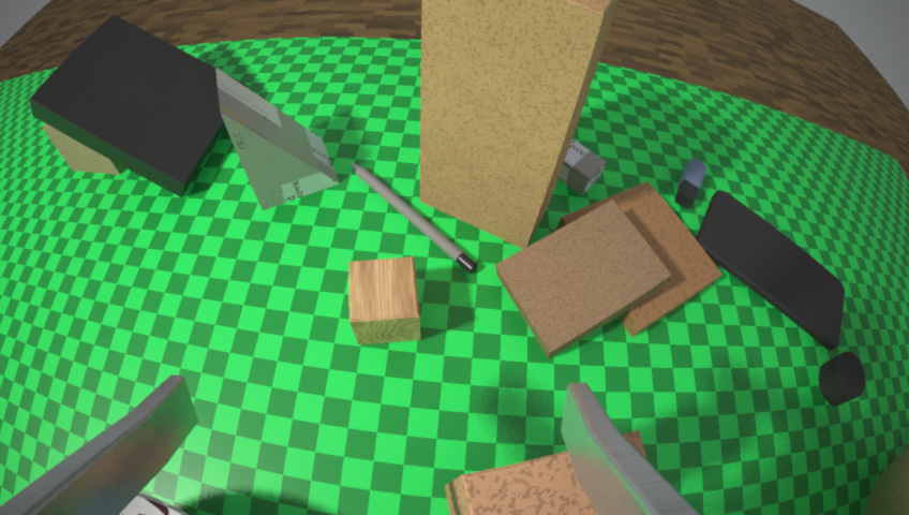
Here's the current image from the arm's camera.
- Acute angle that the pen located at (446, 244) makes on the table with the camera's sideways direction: 44°
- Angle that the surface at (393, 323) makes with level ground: 89°
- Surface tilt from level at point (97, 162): 90°
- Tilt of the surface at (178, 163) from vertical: 56°
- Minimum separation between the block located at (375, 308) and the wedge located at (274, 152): 0.088 m
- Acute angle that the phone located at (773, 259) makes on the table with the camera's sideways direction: 38°
